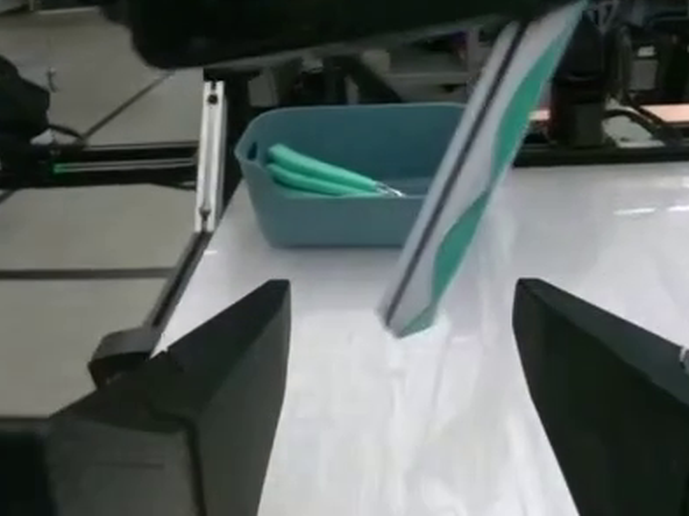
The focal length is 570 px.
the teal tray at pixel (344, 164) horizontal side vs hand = left
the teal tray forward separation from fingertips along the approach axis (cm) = 43.3
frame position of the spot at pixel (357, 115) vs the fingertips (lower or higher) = higher
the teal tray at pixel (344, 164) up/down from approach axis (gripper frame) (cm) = 10.2 down
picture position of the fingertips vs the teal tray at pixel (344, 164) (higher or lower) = lower
